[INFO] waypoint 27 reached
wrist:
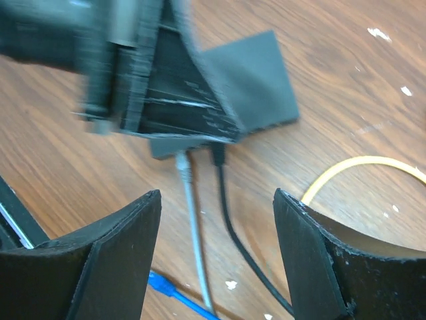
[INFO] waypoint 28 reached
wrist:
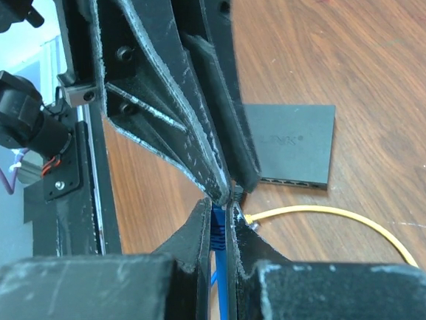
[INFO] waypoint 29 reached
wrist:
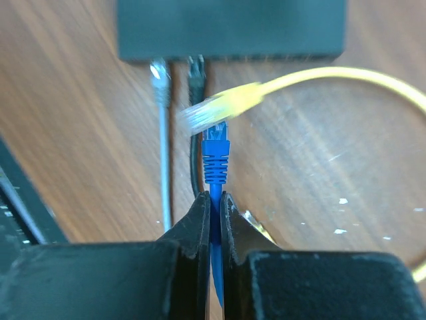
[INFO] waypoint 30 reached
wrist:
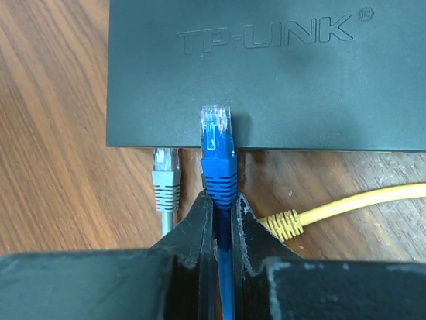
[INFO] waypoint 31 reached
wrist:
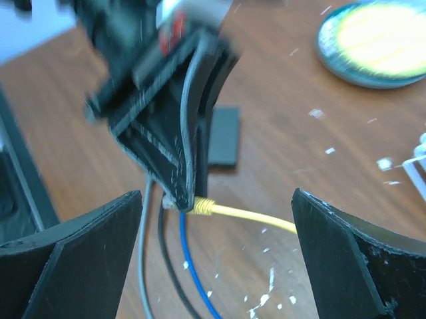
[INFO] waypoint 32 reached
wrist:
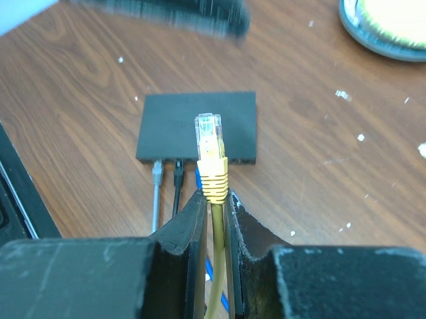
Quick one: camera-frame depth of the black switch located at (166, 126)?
35.7cm.
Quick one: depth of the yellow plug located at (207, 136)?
12.5cm.
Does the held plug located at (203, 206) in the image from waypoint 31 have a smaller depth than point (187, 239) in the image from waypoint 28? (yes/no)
No.
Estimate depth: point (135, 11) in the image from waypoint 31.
16.3cm.
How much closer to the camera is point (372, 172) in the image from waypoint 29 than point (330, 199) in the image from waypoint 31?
16.4cm.
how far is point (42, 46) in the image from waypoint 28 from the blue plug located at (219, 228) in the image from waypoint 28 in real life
71.7cm.
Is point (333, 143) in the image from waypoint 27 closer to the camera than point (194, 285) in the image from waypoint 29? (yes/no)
No.
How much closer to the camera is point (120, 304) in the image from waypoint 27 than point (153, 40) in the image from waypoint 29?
9.4cm.
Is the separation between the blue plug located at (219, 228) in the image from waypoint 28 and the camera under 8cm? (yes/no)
No.
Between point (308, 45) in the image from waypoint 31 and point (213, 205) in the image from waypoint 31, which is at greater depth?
Point (308, 45) in the image from waypoint 31.
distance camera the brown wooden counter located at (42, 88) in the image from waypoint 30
21.0cm.
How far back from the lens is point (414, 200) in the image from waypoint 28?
29.6cm.
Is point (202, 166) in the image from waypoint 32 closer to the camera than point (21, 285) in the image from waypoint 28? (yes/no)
No.
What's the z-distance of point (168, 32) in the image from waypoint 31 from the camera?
14.3cm.
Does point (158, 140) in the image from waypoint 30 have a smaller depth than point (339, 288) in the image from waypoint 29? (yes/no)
No.
